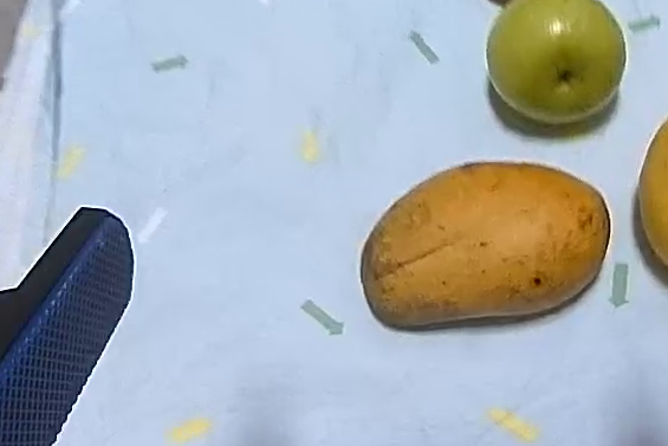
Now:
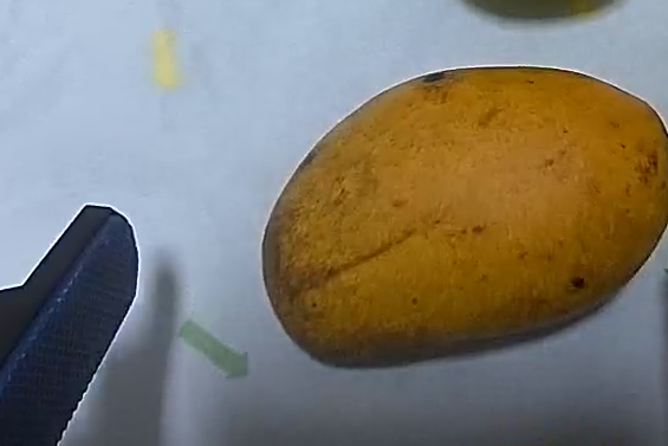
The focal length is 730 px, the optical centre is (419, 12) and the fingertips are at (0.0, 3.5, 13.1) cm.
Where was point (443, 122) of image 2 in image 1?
[470, 186]
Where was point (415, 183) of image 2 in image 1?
[450, 217]
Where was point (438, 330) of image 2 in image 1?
[456, 304]
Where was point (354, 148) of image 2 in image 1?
[419, 198]
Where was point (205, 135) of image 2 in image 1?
[332, 192]
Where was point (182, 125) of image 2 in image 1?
[318, 185]
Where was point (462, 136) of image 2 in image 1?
[479, 194]
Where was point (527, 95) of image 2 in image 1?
[519, 175]
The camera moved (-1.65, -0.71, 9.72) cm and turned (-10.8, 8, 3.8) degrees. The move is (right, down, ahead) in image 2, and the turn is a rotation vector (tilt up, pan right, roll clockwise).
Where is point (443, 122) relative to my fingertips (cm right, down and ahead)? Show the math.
Match in image 1: (470, 186)
Lens distortion: too large to triangulate
Depth by eye ≈ 11.9 cm
Right of the camera = (x - centre x) · depth / focal length = (443 - 419) · 11.9 / 730 = 0.4 cm
Down from the camera = (y - centre y) · depth / focal length = (122 - 12) · 11.9 / 730 = 1.8 cm
Offset = (right, down, depth) - fingertips = (0.4, 1.8, 11.9) - (0.0, 3.5, 13.1) = (0.4, -1.7, -1.2) cm
Would the fingertips close on that exact spot? no
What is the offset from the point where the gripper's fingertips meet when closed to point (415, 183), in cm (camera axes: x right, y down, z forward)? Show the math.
Match in image 1: (450, 217)
Lens distortion: small
Corrected for the turn = (450, 217) rotated by (10.8, -8, -3.8) degrees = (357, 76)
Parallax in y = 76 - 183 = -107 px
Pixels from centre = 76 - 12 = 64 px
Depth = (focal length · move down - pixels from centre · move ahead) / parallax = (730 · (-0.71) - 64 · 9.72) / (-107) = (-518.3 - 622.08) / (-107) = -1140.38 / (-107) = 10.7 cm
Right of the camera = (x - centre x) · depth / focal length = (415 - 419) · 10.7 / 730 = -0.1 cm
Down from the camera = (y - centre y) · depth / focal length = (183 - 12) · 10.7 / 730 = 2.5 cm
Offset = (right, down, depth) - fingertips = (-0.1, 2.5, 10.7) - (0.0, 3.5, 13.1) = (-0.1, -1.0, -2.4) cm
Would the fingertips close on that exact spot? maybe
